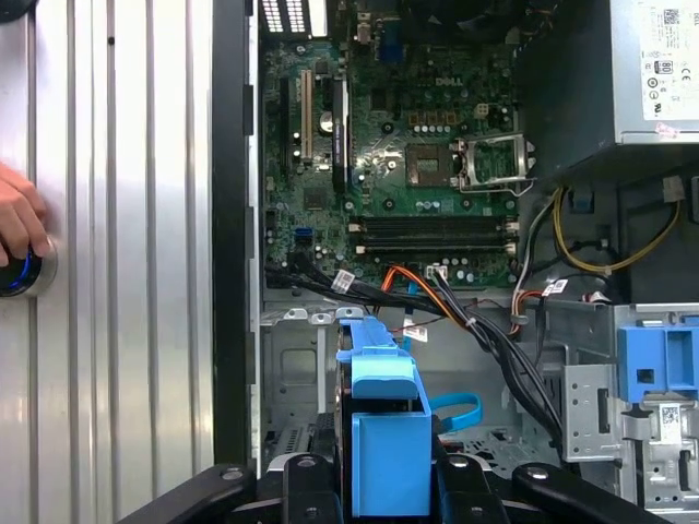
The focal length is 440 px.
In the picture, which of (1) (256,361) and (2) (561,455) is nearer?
(1) (256,361)

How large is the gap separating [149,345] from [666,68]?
1.578 ft

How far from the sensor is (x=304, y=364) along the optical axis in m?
0.427

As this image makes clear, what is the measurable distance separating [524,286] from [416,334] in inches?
5.38

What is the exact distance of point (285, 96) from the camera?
41.7 cm

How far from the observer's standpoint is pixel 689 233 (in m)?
0.328

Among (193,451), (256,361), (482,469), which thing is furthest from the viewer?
(193,451)

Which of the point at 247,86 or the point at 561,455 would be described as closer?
the point at 247,86

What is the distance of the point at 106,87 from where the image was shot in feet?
1.436

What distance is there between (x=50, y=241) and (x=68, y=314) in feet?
0.245

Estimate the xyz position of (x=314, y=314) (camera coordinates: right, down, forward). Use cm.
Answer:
(-2.1, 3.0, 27.2)

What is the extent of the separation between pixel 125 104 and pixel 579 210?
0.471 meters

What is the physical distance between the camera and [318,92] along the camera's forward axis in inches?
16.40

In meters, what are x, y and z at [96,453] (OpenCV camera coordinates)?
(-0.248, 0.185, 0.425)

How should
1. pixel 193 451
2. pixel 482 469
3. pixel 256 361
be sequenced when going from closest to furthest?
1. pixel 482 469
2. pixel 256 361
3. pixel 193 451

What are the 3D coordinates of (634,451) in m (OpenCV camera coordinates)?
(0.181, 0.117, 0.271)

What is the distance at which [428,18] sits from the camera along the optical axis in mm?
342

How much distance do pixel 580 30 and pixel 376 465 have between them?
349 mm

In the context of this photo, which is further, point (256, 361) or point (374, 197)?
point (374, 197)

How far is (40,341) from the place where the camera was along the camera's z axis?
1.395 ft

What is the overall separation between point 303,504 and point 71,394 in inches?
16.98

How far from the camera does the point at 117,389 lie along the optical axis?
42.9cm

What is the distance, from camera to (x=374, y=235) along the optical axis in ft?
1.328
